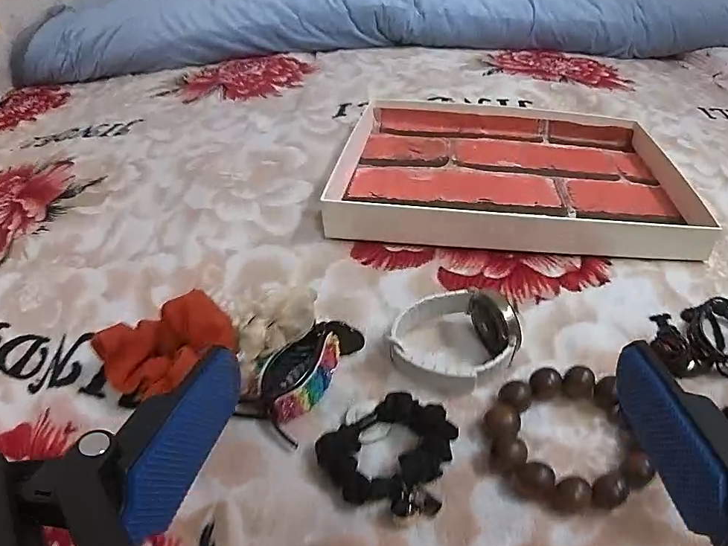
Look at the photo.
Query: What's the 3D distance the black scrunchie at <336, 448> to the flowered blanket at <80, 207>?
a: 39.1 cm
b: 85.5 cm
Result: a
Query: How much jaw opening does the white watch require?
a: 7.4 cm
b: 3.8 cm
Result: a
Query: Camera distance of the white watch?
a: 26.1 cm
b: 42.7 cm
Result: a
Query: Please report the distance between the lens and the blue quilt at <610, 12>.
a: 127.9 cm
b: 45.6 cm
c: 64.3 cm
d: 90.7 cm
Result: d
